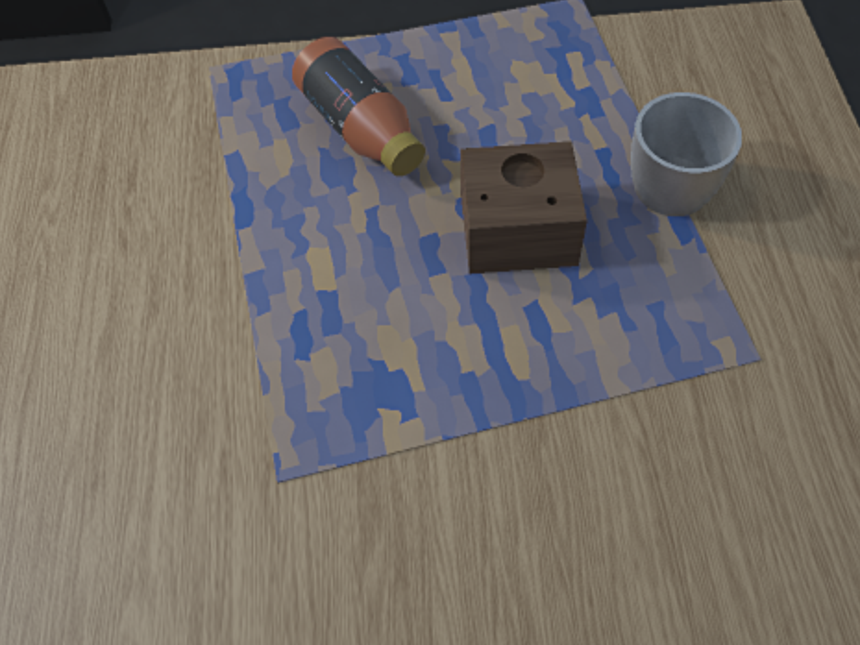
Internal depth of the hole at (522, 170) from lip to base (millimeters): 9
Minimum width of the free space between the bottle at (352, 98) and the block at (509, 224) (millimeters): 34
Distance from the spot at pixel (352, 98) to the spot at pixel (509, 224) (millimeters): 159
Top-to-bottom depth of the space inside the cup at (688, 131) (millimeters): 57
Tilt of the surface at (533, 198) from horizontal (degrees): 0
